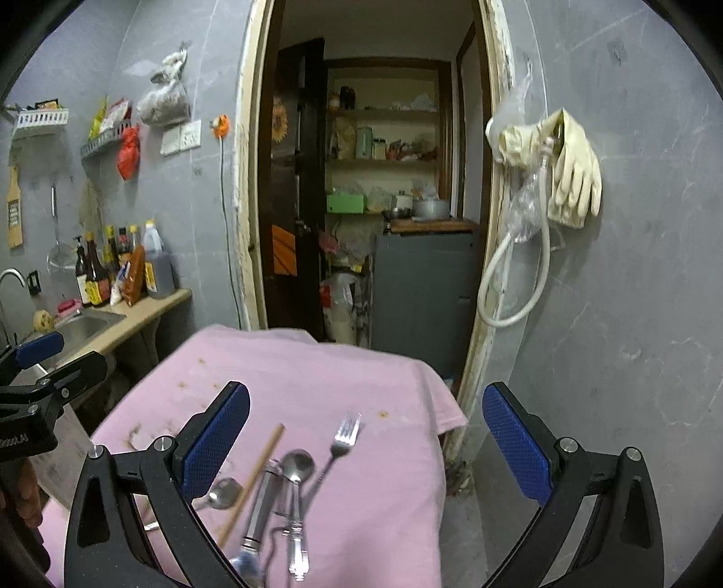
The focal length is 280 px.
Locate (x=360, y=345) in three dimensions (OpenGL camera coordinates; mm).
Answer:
(-16, -268, -1841)

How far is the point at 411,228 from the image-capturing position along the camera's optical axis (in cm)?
106.8

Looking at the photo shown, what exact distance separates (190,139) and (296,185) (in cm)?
87.6

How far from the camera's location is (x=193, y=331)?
2.826 feet

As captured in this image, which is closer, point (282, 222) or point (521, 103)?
point (521, 103)

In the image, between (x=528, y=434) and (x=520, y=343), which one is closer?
(x=528, y=434)

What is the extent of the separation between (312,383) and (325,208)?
154.6cm

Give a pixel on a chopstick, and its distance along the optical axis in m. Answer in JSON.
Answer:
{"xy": [256, 474], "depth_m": 0.262}

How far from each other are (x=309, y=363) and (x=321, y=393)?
0.074 metres

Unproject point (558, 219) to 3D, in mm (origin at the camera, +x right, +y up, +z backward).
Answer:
(400, 175, -446)

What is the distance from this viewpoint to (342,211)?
179.1 cm

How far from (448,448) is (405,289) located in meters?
0.688

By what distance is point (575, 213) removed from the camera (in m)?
0.398

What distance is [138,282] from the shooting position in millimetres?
672

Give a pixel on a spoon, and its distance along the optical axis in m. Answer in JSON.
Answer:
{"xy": [296, 468], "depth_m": 0.276}

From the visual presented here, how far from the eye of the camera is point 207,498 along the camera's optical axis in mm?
216

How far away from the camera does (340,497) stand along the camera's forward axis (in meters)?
0.245

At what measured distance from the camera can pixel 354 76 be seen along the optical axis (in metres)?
1.549

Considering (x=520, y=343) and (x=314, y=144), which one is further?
(x=314, y=144)

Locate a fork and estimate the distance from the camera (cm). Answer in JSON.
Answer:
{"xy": [344, 439], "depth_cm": 32.5}
